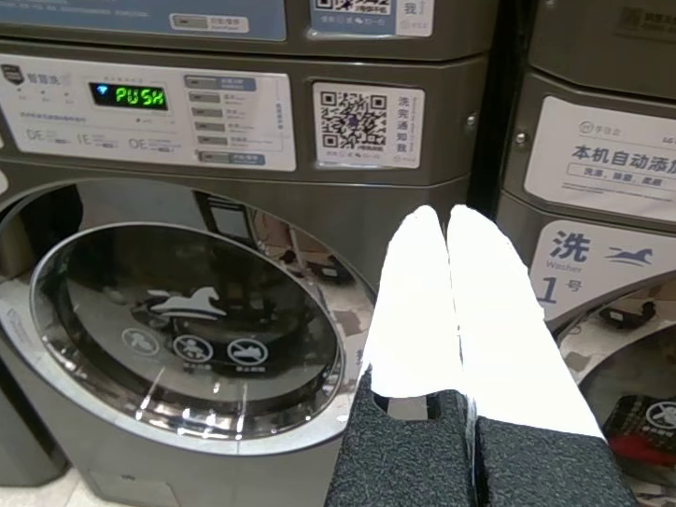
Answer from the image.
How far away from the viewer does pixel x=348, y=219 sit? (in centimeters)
65.0 cm
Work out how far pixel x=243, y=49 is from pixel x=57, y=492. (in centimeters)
111.9 cm
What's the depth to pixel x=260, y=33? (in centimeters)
51.2 cm
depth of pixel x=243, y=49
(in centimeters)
52.4 cm
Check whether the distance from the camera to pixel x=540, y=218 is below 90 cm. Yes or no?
Yes
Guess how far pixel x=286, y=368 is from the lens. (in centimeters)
86.6 cm
